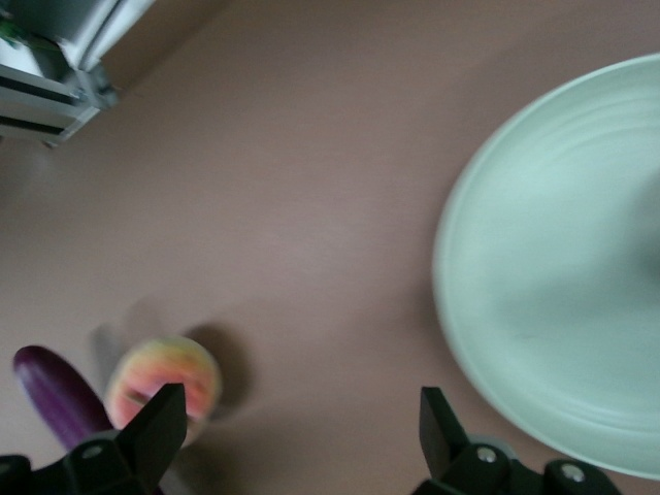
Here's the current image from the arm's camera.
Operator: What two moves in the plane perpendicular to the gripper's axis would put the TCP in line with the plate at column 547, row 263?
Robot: 144 millimetres right and 41 millimetres up
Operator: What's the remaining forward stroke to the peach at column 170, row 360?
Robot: approximately 110 millimetres
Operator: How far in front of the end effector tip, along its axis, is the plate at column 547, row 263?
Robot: approximately 85 millimetres
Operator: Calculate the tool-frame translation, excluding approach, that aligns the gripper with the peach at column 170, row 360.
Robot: 101 millimetres left and 30 millimetres down
